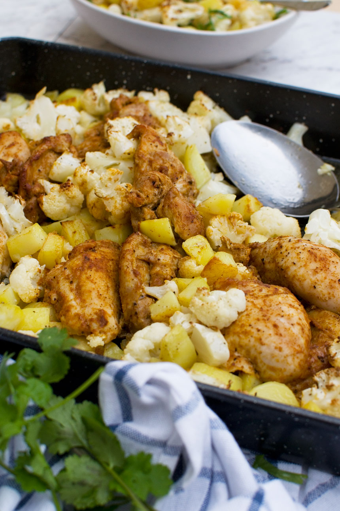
Along the camera's viewing axis, the spice-rubbed chicken breast at (87, 292) is 54.2 cm out.
The distance between the lens and point (327, 280) is 54.5 cm.
The z-distance from the camera to the cilantro leaf at (146, 476) is 44.3 cm.
The roasted chicken piece at (162, 185) and the diced potato cube at (216, 376) differ in depth, and the closer of them is the diced potato cube.
Looking at point (117, 376) and point (258, 256), what sits nearer the lens is point (117, 376).
The diced potato cube at (216, 376) and the green herb garnish at (277, 471) are 7.9 cm apart.
